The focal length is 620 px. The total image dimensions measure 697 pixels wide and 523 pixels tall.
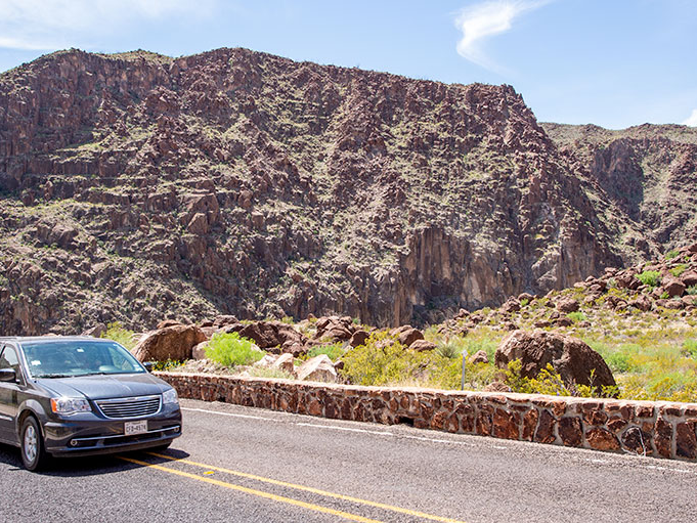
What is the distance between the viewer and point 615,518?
5763mm

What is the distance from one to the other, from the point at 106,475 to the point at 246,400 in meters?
6.55

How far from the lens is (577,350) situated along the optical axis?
1367cm

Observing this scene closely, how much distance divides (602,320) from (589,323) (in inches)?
26.7

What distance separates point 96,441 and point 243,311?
7129 centimetres

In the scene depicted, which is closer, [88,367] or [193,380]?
[88,367]

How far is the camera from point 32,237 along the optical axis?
73.0 m

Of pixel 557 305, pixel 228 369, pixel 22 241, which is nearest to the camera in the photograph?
pixel 228 369

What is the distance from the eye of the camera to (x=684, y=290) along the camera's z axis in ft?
93.3

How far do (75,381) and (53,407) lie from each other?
65cm

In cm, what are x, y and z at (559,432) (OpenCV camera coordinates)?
(301, 244, 888)

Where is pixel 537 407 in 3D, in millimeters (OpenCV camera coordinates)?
(2771, 2145, 9092)

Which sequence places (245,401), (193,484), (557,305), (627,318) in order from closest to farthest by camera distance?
(193,484) → (245,401) → (627,318) → (557,305)

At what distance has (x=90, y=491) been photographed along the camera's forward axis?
676 centimetres

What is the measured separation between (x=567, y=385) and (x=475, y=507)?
730cm

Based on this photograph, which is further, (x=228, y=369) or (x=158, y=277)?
(x=158, y=277)

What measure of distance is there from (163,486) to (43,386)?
2.28m

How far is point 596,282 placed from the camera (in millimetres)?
34820

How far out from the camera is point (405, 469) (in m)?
7.71

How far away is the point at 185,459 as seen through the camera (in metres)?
8.36

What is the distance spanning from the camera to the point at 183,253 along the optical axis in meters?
79.2

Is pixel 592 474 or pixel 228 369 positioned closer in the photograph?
pixel 592 474

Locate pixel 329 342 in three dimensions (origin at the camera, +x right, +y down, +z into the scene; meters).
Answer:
(-0.84, 3.47, 26.46)
